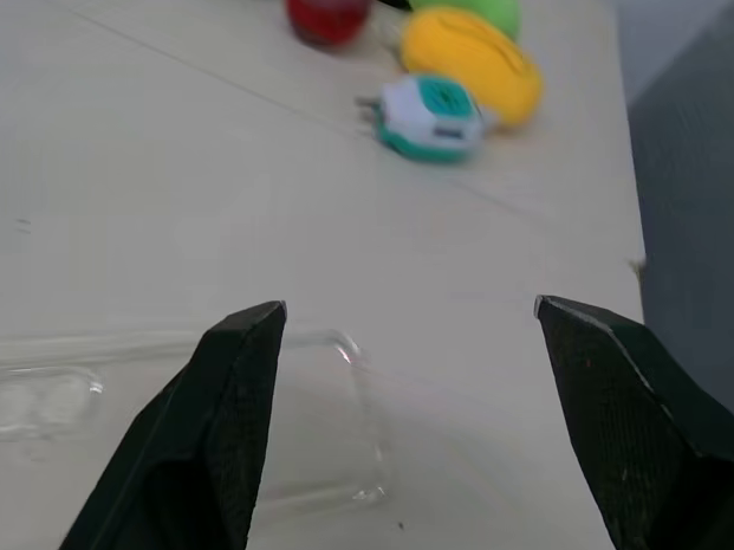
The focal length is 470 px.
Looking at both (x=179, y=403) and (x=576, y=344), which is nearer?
(x=179, y=403)

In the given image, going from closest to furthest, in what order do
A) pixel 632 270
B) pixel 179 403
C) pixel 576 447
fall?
pixel 179 403 → pixel 576 447 → pixel 632 270

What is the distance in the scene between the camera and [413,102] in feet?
0.997

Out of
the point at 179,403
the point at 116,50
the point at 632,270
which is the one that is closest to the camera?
the point at 179,403

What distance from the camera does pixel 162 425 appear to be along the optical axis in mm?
61

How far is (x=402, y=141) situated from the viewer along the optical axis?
0.309m

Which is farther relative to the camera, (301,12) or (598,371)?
(301,12)

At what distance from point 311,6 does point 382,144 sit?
10.8 cm

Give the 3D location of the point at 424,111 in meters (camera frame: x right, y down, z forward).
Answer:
(0.037, -0.106, 0.301)

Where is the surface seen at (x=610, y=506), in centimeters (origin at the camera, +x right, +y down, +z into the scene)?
(3.8, 3.7, 7.3)

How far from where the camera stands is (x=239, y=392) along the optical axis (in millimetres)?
70

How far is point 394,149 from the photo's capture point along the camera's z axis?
32.6 cm

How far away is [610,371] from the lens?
73 millimetres

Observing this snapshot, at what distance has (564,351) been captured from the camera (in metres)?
0.091

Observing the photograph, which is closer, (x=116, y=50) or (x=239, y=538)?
(x=239, y=538)

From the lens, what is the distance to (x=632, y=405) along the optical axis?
0.221 feet

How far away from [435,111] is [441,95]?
0.066 feet

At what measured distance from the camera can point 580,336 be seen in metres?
0.084

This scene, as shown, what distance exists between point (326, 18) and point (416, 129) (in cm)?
10.8

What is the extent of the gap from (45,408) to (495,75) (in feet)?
1.122

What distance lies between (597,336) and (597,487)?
0.025 metres

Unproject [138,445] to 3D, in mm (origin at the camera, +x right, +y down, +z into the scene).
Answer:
(-30, 22, 60)
